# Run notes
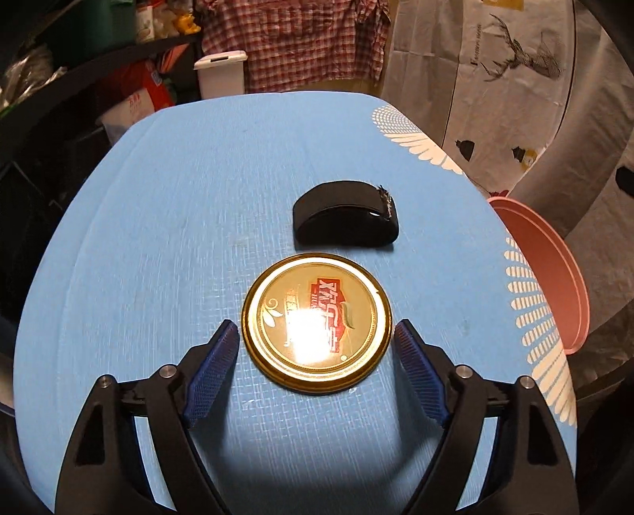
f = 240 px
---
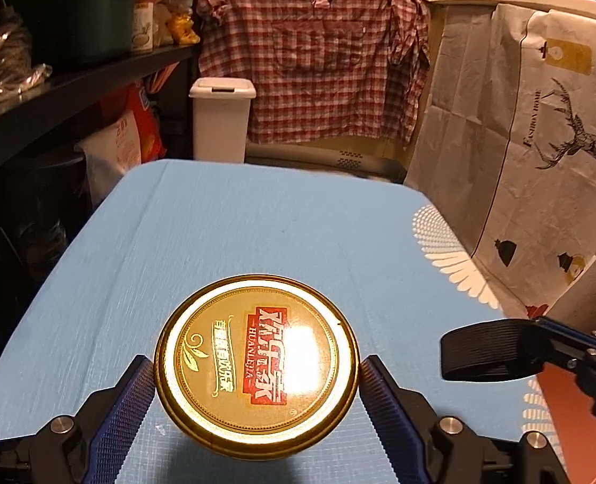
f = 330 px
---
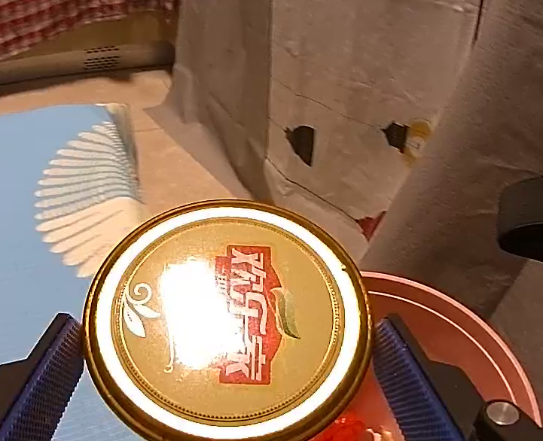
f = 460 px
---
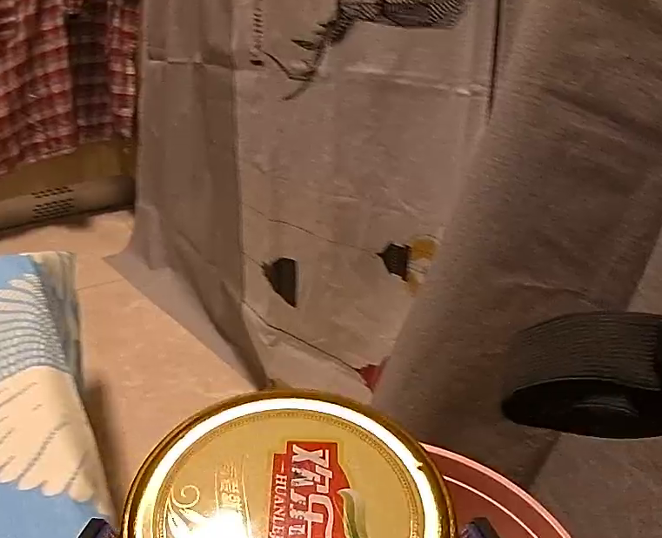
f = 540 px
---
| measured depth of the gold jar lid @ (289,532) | 4.1 inches |
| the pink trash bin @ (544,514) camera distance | 11.0 inches |
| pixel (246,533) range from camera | 4.1 inches |
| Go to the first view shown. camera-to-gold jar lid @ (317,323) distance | 4.6 inches |
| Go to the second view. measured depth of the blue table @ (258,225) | 14.0 inches |
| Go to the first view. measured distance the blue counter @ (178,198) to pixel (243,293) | 4.3 inches |
